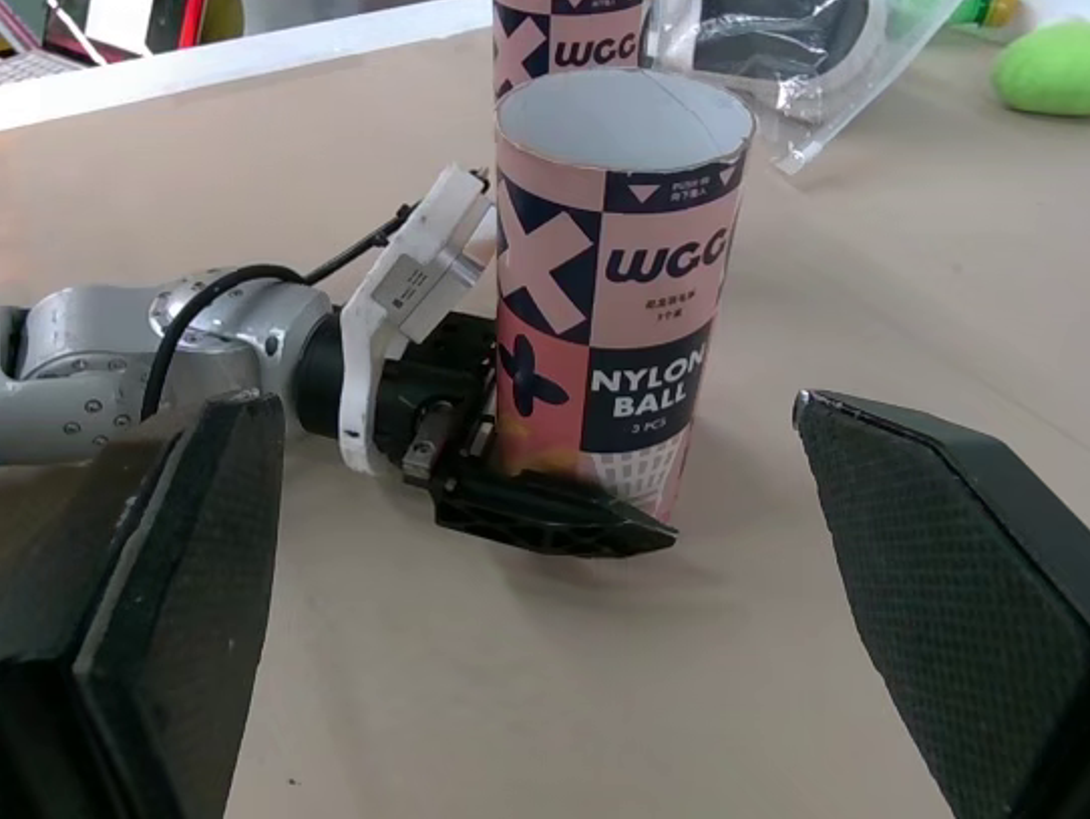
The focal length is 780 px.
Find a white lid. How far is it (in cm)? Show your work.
Position in the image: (616, 119)
Opposite edges: (499, 120), (753, 120)
Size in pixels = 753 - 499 = 254 px
True size ≈ 6.6 cm
Depth = focal length · true size / size in pixels = 780 · 6.6 / 254 = 20.3 cm
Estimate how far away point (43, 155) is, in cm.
56.9
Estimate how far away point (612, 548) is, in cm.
24.9
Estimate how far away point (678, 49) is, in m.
0.588
